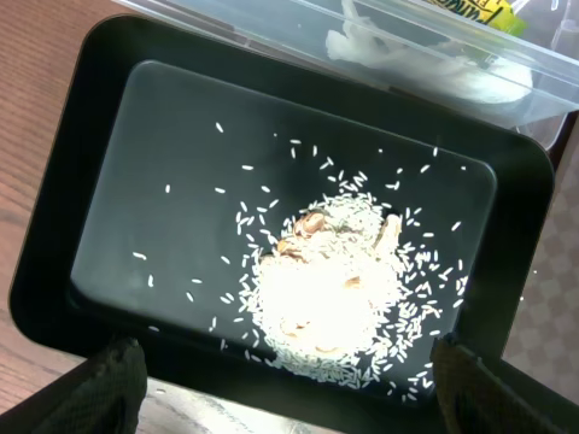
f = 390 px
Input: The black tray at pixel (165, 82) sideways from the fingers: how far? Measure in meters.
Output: 0.075 m left.
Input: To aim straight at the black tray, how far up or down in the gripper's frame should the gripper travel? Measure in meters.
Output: 0.040 m up.
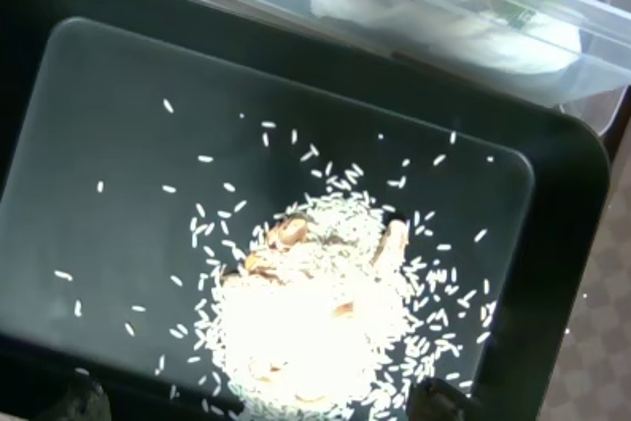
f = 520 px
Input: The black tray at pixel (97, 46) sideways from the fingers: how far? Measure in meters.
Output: 0.075 m left.
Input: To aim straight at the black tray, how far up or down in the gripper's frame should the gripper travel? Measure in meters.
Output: 0.040 m up.
